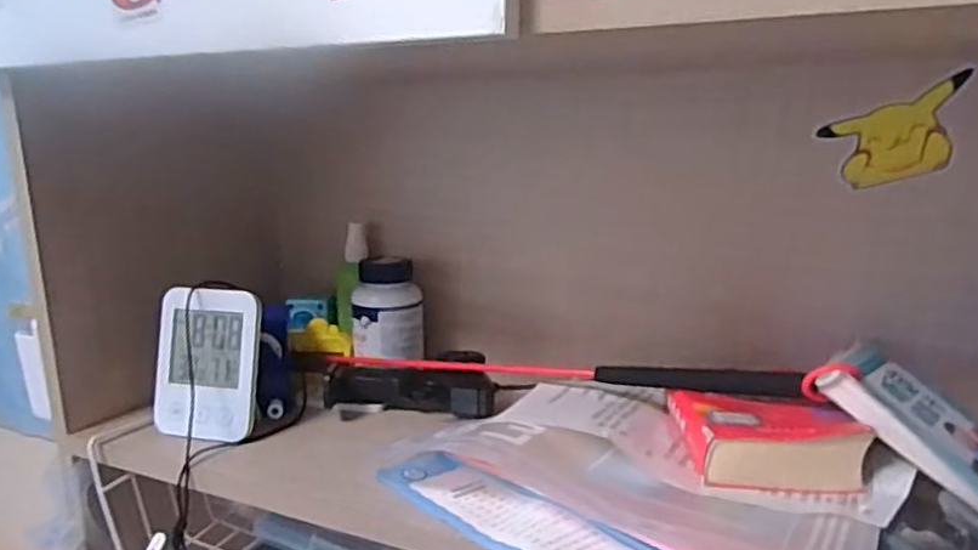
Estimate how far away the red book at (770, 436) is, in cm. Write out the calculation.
Edge pixels: (677, 429), (874, 440)
Physical size ~ 13.0 cm
Size in pixels = sqrt((874 - 677)**2 + (440 - 429)**2) = 197 px
Focal length ~ 750 px
Depth = focal length * physical size / size in pixels = 750 * 13.0 / 197 = 49.5 cm
